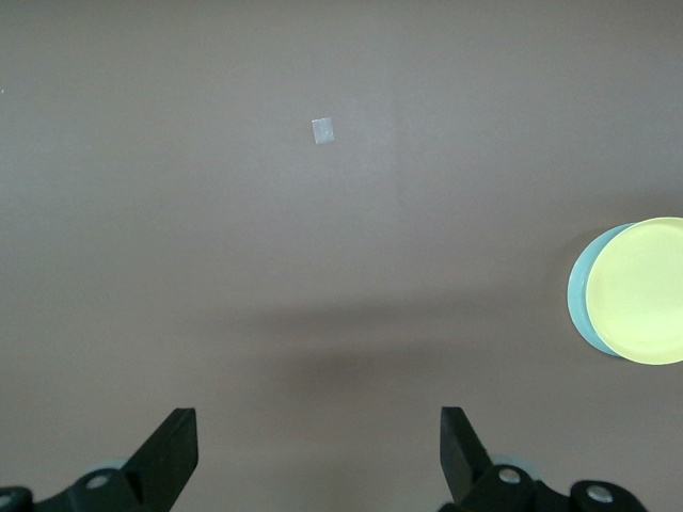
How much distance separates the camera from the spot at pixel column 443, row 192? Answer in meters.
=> 0.535 meters
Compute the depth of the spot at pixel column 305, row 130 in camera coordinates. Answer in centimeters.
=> 53.0 centimeters
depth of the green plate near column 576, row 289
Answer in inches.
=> 21.2 inches
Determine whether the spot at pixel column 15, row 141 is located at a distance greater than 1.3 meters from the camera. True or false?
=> false
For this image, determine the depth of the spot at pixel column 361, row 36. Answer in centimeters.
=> 51.3 centimeters
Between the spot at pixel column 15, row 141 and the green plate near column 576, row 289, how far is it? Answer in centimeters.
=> 76.4 centimeters
